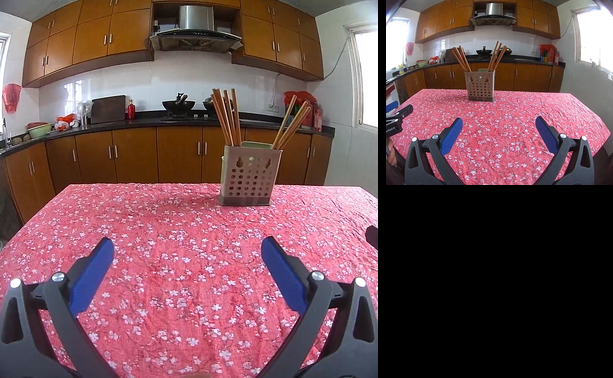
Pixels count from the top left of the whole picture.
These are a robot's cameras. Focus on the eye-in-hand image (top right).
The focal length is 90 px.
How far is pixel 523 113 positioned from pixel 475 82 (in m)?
0.251

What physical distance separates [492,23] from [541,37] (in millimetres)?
1279

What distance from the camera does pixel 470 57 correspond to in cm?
187.6

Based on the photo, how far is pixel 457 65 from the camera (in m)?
1.400

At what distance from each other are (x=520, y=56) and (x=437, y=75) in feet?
6.295

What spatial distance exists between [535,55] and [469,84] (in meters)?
2.103

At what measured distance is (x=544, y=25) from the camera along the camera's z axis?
4.376ft

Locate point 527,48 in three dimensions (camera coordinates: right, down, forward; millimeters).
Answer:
(703, -1087, 1896)

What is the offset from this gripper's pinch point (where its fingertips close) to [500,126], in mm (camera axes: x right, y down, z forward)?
(3, 75, 151)

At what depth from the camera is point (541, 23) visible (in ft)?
4.315

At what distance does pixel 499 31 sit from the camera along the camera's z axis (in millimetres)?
1700

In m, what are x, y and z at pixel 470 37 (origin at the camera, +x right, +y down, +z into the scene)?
(-0.685, -1.299, 1.707)

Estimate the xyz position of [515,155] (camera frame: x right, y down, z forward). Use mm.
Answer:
(42, 159, 178)

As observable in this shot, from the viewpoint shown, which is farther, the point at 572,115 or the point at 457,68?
the point at 457,68

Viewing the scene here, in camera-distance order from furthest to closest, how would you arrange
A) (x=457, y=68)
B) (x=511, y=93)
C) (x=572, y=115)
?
1. (x=457, y=68)
2. (x=511, y=93)
3. (x=572, y=115)

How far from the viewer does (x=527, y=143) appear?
21.0cm

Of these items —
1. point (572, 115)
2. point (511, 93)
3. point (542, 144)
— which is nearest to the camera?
point (542, 144)

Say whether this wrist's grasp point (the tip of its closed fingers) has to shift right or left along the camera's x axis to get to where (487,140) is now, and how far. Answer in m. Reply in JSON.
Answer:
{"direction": "left", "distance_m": 0.036}

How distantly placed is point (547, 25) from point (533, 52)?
826 mm

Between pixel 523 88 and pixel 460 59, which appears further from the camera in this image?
pixel 523 88

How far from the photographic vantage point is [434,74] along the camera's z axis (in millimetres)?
1416

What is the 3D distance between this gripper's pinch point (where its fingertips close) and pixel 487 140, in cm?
14.1

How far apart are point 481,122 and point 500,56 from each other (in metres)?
0.256

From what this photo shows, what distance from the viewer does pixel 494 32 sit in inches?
67.38

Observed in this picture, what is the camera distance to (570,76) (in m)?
1.396

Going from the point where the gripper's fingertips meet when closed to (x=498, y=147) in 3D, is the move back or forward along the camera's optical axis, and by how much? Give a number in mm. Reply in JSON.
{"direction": "forward", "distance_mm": 74}

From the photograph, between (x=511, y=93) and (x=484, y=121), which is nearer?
(x=484, y=121)
